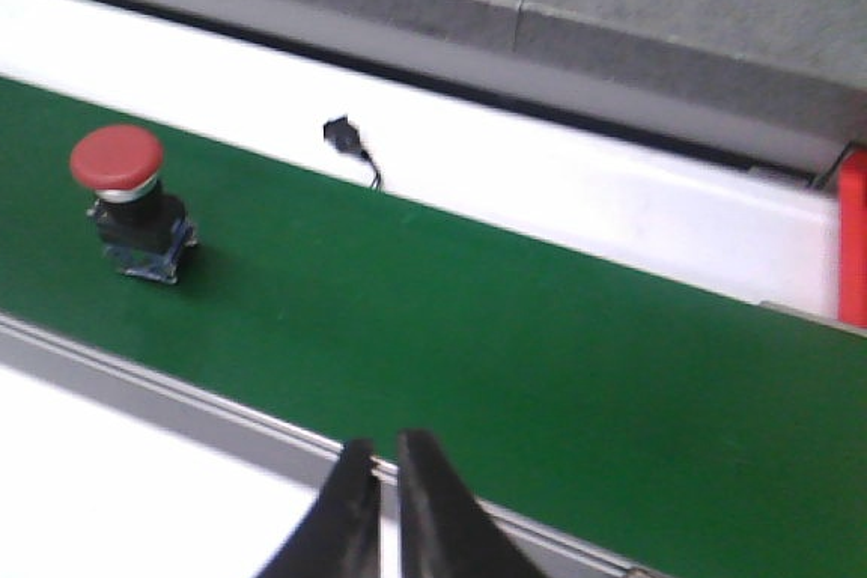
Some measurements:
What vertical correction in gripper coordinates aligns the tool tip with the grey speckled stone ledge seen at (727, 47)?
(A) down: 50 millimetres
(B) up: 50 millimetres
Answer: (B) up: 50 millimetres
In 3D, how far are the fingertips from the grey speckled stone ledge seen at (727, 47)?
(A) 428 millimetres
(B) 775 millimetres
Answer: (A) 428 millimetres
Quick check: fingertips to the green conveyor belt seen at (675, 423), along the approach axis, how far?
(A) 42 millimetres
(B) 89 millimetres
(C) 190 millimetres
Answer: (C) 190 millimetres
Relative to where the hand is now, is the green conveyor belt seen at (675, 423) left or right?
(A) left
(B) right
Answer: (B) right
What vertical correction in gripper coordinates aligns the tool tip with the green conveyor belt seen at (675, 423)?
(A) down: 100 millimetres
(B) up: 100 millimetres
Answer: (A) down: 100 millimetres
